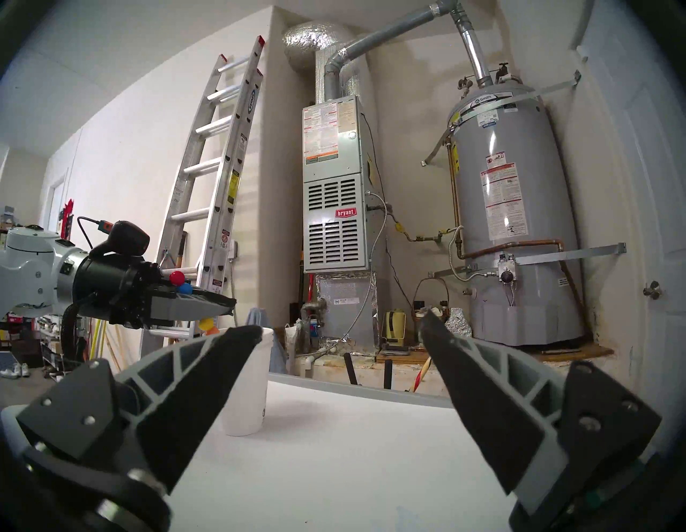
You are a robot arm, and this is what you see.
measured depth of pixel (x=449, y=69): 78.4 inches
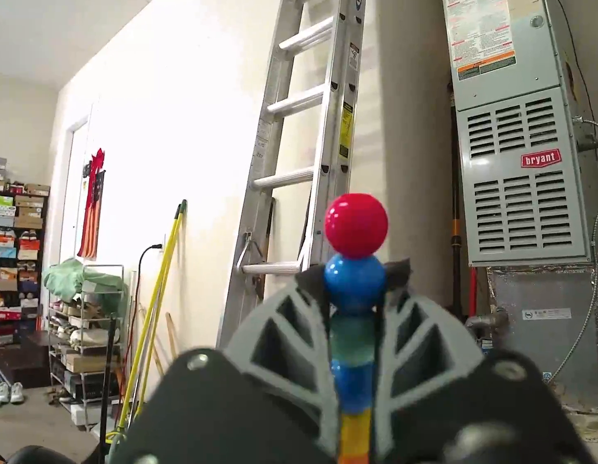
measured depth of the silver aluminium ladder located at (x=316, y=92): 53.5 inches
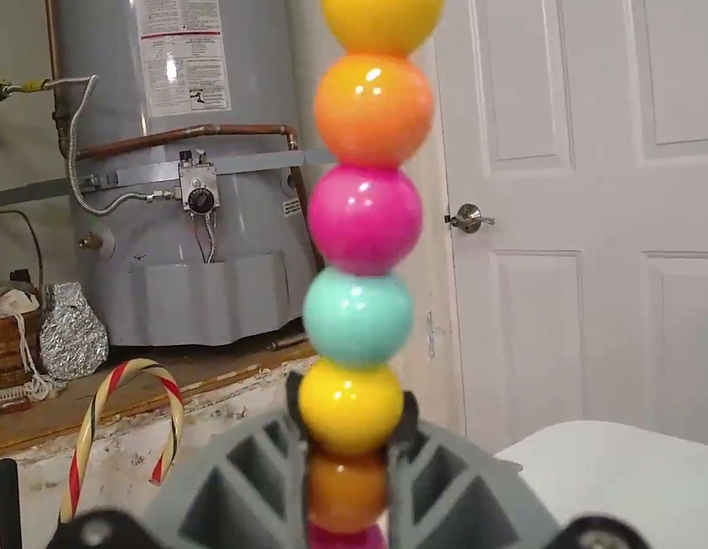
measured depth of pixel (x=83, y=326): 53.9 inches
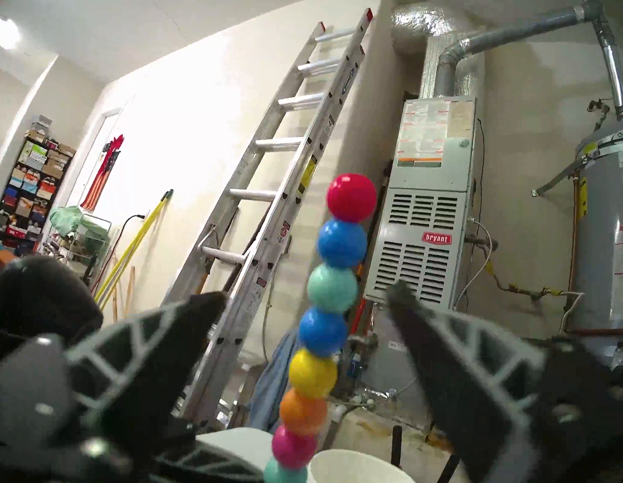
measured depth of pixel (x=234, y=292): 41.8 inches
